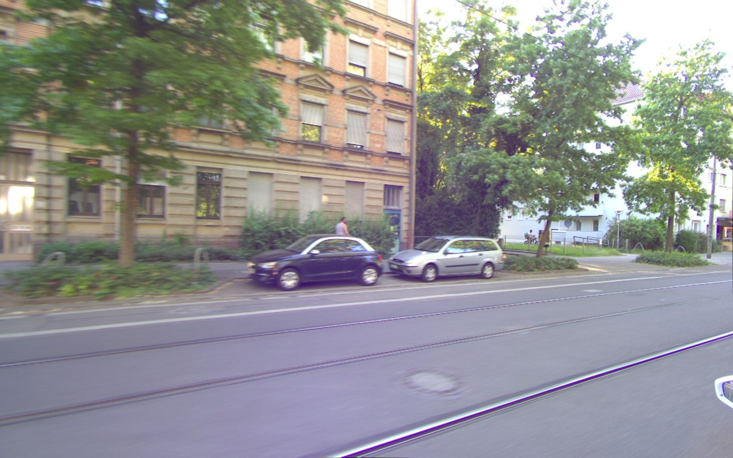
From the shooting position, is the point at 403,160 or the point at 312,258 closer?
the point at 312,258

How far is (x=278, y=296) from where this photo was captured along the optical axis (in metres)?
8.58

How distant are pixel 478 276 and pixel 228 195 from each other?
10320mm

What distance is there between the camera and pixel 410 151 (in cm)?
2032

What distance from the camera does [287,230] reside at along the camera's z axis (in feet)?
50.2

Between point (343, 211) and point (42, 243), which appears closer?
point (42, 243)

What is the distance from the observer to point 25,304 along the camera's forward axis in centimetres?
720

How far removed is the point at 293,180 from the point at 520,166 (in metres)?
9.78

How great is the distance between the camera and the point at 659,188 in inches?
900

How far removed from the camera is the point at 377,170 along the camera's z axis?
19139 mm

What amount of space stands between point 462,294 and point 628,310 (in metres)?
3.22

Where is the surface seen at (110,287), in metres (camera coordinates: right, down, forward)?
(-5.61, 1.17, 8.16)

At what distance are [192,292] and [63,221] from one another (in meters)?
7.63

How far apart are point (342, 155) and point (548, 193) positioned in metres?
9.23

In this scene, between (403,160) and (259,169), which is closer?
(259,169)

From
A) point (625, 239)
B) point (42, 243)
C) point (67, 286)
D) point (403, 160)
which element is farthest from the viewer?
point (625, 239)

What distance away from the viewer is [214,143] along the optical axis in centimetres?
1506

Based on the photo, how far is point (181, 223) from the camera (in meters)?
14.5

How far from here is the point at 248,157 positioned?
623 inches

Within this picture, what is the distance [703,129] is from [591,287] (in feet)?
58.5

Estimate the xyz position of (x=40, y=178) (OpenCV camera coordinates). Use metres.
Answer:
(-10.70, -1.68, 12.22)

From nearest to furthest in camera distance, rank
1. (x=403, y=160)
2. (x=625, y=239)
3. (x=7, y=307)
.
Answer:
1. (x=7, y=307)
2. (x=403, y=160)
3. (x=625, y=239)

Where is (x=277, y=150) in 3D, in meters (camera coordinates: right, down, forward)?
(-4.01, -3.39, 16.39)
